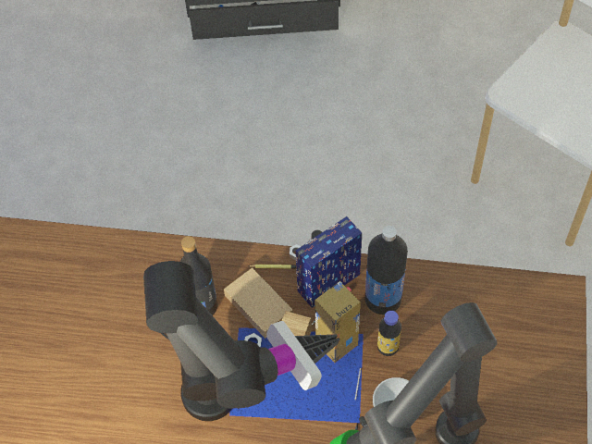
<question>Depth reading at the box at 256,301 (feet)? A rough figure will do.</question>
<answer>Around 8 ft.</answer>
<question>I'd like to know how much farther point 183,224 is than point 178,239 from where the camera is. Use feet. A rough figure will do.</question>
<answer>Around 3 ft.</answer>
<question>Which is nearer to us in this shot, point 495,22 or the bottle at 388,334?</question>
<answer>The bottle at 388,334.</answer>
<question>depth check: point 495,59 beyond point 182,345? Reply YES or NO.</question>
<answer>YES.</answer>
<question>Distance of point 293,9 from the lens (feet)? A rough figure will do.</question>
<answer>Around 13 ft.</answer>
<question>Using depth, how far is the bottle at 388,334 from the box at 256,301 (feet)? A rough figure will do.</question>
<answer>Around 1 ft.</answer>
